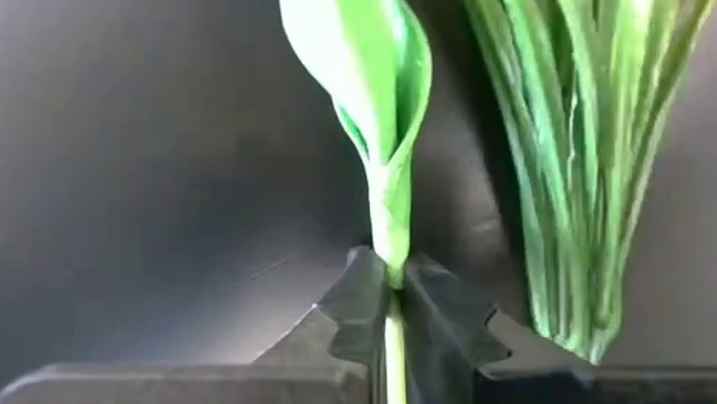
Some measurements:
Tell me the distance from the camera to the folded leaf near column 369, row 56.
3.5 inches
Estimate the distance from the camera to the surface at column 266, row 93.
4.2 inches
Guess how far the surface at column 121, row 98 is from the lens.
4.2 inches
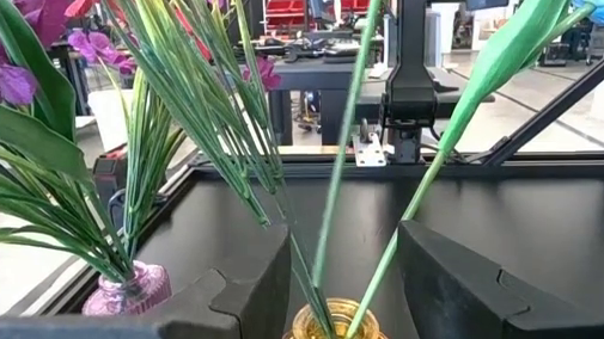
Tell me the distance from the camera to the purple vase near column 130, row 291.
11.0 inches
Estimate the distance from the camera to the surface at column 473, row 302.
2.6 inches
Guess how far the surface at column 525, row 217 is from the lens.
19.9 inches
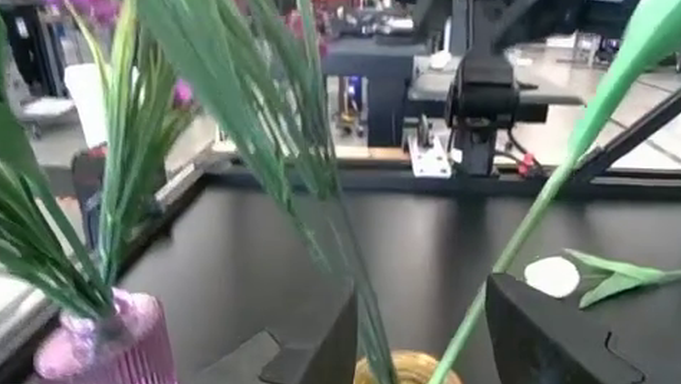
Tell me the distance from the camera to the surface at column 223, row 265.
17.6 inches
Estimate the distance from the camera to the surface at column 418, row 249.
18.6 inches
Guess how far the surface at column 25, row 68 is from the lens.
155.1 inches
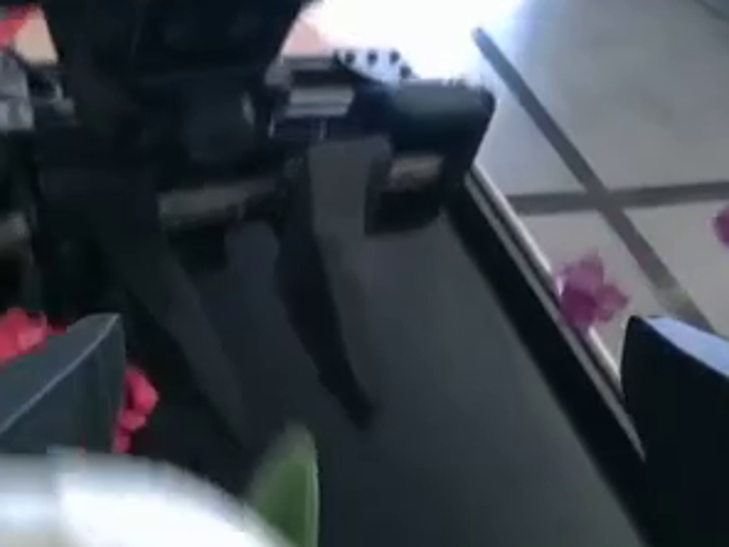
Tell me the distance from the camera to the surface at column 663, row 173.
85.7 inches
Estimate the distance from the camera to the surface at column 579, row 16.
104.7 inches
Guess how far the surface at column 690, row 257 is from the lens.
77.7 inches
